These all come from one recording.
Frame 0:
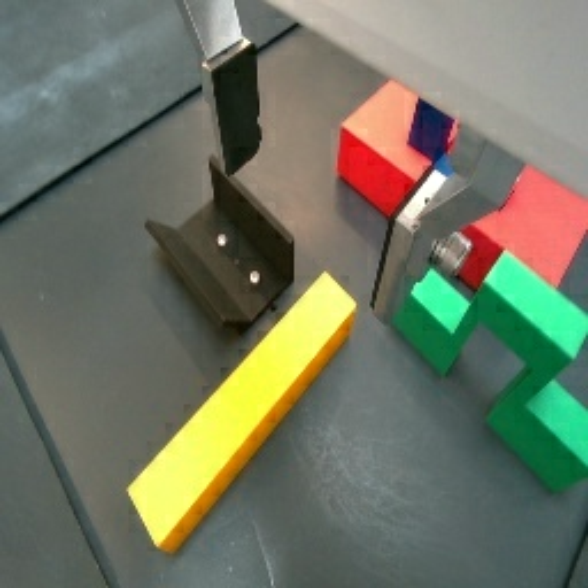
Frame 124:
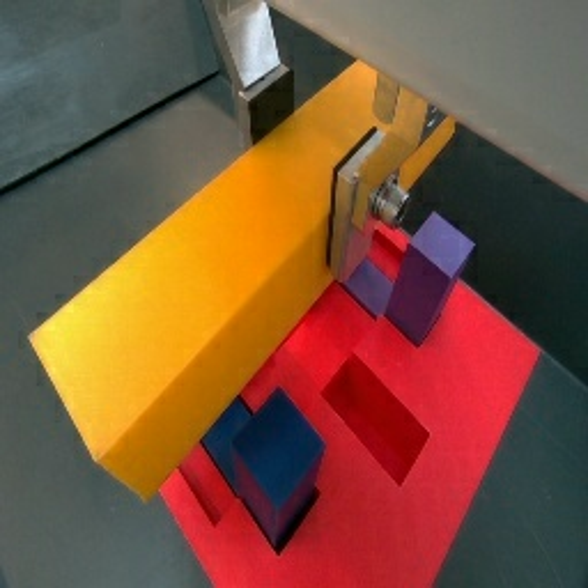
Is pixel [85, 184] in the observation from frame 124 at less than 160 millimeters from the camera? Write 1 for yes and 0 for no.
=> 0
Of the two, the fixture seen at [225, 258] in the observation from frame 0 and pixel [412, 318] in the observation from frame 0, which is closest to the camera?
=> Pixel [412, 318] in the observation from frame 0
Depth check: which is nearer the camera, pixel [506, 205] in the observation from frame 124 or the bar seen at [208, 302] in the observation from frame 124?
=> The bar seen at [208, 302] in the observation from frame 124
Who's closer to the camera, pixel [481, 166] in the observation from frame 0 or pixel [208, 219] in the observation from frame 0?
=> Pixel [481, 166] in the observation from frame 0
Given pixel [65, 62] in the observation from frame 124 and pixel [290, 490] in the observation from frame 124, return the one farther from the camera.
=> Pixel [65, 62] in the observation from frame 124
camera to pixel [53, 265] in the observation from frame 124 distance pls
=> 330 millimeters
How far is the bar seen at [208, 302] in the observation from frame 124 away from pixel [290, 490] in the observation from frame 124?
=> 80 millimeters
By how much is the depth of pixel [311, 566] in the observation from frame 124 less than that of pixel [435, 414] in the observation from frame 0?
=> 120 millimeters
